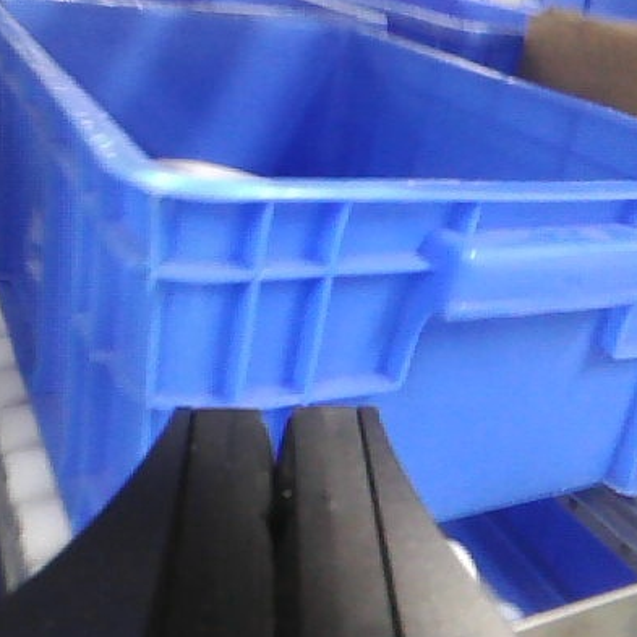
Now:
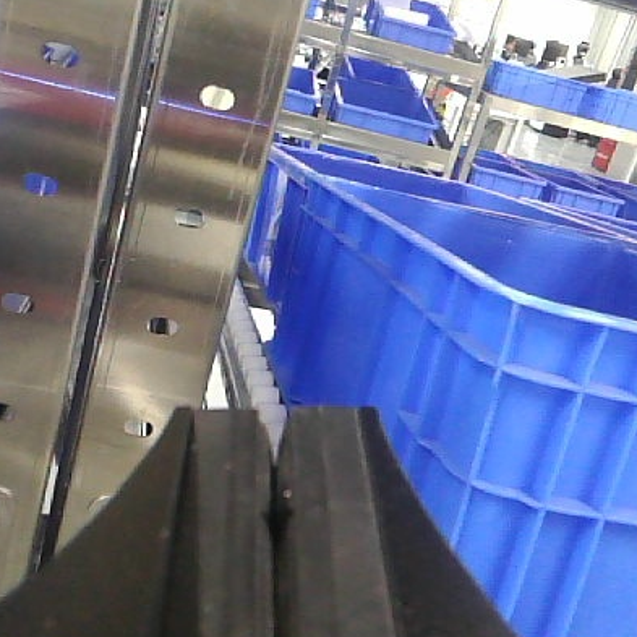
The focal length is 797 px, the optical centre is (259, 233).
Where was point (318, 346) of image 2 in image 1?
[19, 213]
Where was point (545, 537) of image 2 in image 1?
hidden
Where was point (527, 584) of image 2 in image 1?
hidden
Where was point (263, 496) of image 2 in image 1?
on the gripper
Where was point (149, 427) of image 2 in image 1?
out of view
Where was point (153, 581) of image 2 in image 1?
on the gripper
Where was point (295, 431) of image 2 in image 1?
on the gripper
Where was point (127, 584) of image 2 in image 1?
on the gripper
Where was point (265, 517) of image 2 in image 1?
on the gripper
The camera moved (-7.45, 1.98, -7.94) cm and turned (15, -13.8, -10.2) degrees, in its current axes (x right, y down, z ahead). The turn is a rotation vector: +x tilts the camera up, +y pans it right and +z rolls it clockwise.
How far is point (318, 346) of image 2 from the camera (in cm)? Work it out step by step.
In image 1: (19, 213)
Lens distortion: small
Without the rotation = (19, 213) rotated by (-15, 13.8, 10.2) degrees = (203, 396)
Shift in x = 203 - 318 = -115 px
Pixels from centre = 203 - 259 = -56 px
Depth = (focal length * move right - pixels from centre * move ahead) / shift = (797 * (-7.45) - (-56) * (-7.94)) / (-115) = (-5937.65 - 444.64) / (-115) = -6382.29 / (-115) = 55.5 cm
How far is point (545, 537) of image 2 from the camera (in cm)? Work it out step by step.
In image 1: hidden, so can't triangulate
Estimated depth ~ 32.5 cm
